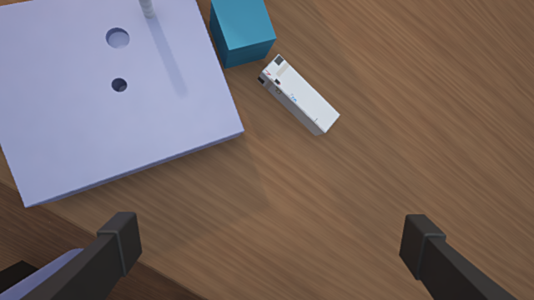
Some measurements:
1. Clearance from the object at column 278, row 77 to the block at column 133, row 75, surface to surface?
approximately 27 millimetres
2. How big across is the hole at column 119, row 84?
approximately 8 millimetres
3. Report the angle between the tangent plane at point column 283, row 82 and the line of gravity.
approximately 89°
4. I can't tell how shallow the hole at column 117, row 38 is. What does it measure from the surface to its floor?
approximately 5 millimetres
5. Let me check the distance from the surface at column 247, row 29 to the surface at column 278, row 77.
approximately 36 millimetres
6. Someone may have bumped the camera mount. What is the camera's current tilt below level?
approximately 75°
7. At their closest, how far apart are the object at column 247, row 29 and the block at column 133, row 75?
approximately 8 millimetres
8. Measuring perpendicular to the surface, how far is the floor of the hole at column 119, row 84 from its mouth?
approximately 14 millimetres
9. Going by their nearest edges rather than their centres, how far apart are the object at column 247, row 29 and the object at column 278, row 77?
approximately 6 millimetres
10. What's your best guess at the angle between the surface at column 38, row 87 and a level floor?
approximately 0°
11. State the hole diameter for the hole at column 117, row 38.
approximately 12 millimetres
